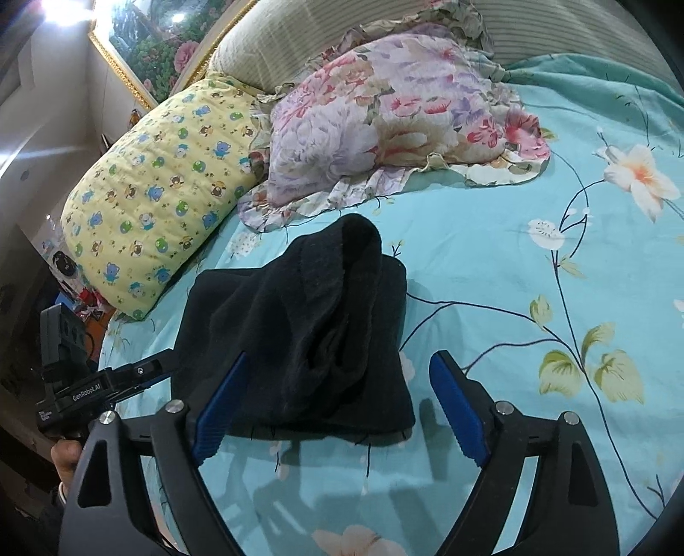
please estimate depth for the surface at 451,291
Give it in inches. Approximately 7.3 inches.
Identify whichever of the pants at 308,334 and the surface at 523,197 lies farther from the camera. The surface at 523,197, it's more distant.
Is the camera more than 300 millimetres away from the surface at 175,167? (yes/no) Yes.
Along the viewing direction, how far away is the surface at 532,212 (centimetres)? Somewhere near 17.7 centimetres.
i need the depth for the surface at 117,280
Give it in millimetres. I'd estimate 338 millimetres.
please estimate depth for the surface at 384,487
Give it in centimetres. Depth: 12.6 centimetres.
